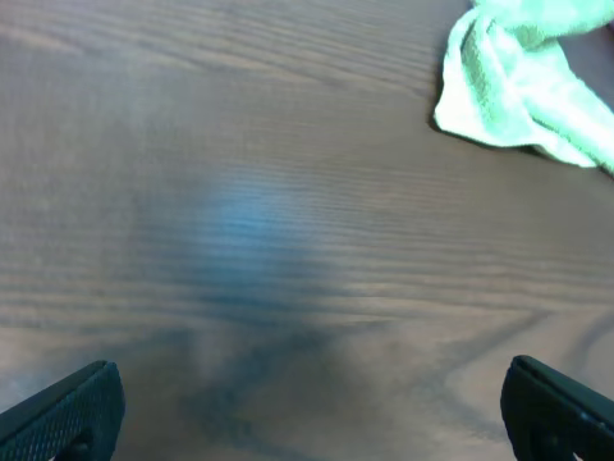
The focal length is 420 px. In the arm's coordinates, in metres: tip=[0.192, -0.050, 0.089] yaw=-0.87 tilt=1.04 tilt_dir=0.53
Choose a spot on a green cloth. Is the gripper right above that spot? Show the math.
Green cloth: pixel (532, 83)
Going straight down, the gripper lands at: (235, 430)
Error right in the picture ≈ 0.235 m
Error up in the picture ≈ 0.289 m
Picture right, in the arm's axes = (cos(yaw), sin(yaw)) = (cos(-0.87), sin(-0.87)) = (0.645, -0.764)
Picture up, in the arm's axes = (-sin(yaw), cos(yaw)) = (0.764, 0.645)
Move = error right × picture right + error up × picture up = 0.235 × (0.645, -0.764) + 0.289 × (0.764, 0.645) = (0.372, 0.007) m
New position = tip + move = (0.192, -0.050) + (0.372, 0.007) = (0.564, -0.043) m
Length of the move = √(0.372² + 0.007²) = 0.372 m
Lined up (within 0.02 m)? 0.372 ≥ 0.02, so no
